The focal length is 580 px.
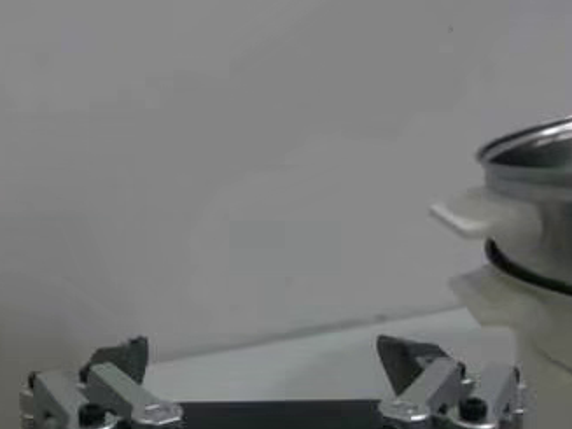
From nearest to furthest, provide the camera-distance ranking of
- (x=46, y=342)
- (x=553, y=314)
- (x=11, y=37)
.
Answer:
(x=553, y=314) < (x=11, y=37) < (x=46, y=342)

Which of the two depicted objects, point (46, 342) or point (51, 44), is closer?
point (51, 44)

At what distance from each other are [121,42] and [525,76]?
0.465 m

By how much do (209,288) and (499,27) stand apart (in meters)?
0.455

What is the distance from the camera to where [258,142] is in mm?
684

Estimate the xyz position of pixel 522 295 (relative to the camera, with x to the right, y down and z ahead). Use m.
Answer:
(0.151, 0.052, 0.383)

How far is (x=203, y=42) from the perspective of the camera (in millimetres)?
658

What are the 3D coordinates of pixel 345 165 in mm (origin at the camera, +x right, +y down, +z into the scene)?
(69, -58, 693)

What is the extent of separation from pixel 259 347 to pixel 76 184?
30.2 cm

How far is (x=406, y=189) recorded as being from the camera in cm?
70.3

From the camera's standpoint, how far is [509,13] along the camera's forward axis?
66.3cm

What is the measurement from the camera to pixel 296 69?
668 mm

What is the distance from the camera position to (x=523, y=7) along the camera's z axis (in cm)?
66.2

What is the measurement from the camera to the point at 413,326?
2.280ft

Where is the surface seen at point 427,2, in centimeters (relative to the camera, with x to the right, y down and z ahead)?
(15.7, -23.7, 65.8)

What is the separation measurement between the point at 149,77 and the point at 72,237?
8.60 inches

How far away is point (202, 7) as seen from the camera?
0.650 m

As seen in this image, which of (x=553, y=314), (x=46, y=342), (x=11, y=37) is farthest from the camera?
(x=46, y=342)

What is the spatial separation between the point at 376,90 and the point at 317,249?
201 mm

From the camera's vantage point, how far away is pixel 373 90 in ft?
2.219

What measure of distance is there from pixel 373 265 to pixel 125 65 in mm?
383

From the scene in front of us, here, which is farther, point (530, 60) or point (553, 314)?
point (530, 60)

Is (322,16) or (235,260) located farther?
(235,260)
